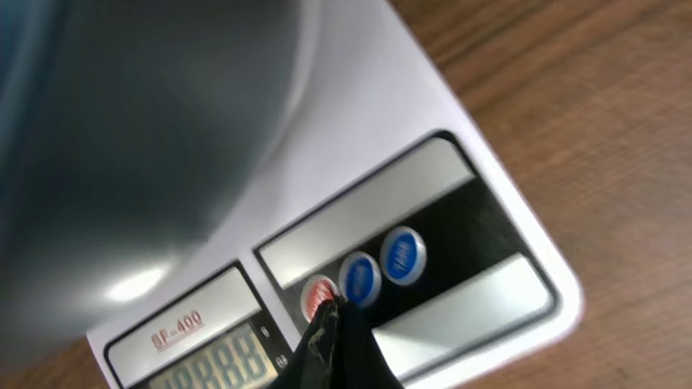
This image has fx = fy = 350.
the surface at (340, 287) distance from lens (mm) = 103
Distance (the surface at (421, 184), the surface at (654, 190)) (mm) = 65
estimated depth of the surface at (317, 74) (mm) = 103
measured depth of the surface at (654, 190) (mm) = 96
